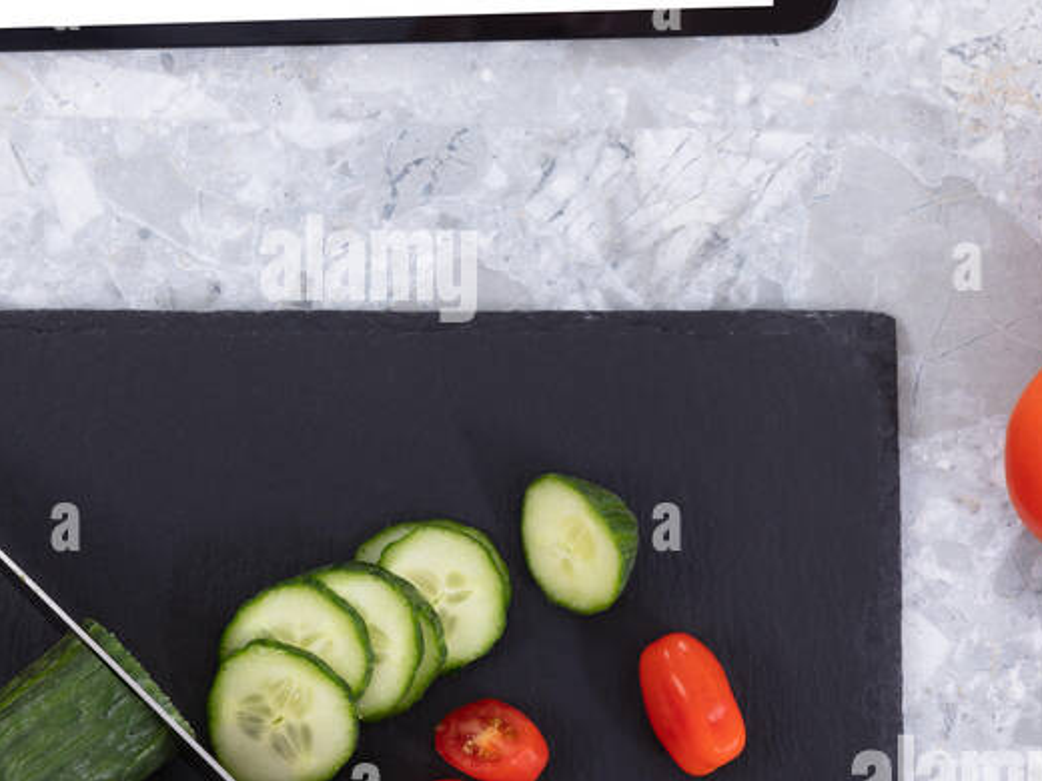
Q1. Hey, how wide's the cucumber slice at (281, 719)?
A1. Roughly 4.1 cm.

